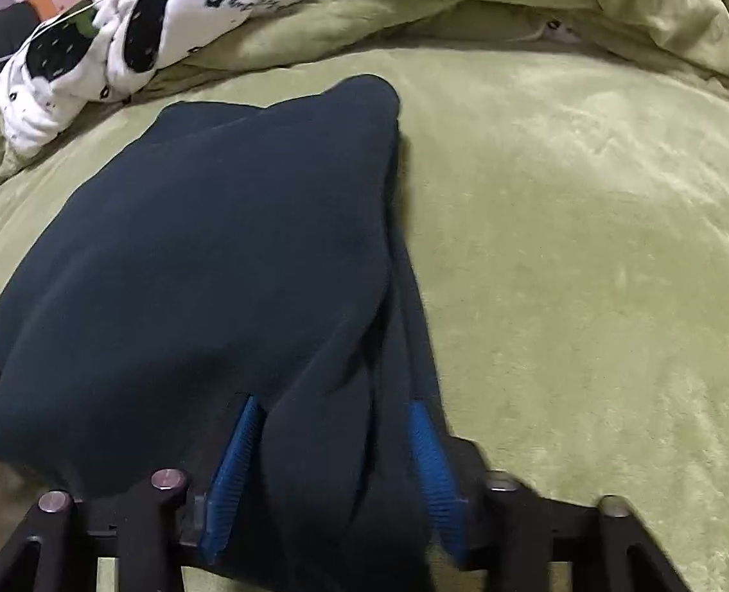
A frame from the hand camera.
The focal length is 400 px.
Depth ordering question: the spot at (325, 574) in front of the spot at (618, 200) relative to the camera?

yes

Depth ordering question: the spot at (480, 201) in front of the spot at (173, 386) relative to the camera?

no

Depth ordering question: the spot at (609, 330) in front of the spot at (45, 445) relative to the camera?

no

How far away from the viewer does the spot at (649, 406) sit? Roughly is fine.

Looks like 0.14 m.

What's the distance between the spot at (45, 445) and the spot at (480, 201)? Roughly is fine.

Around 0.26 m, point to point.

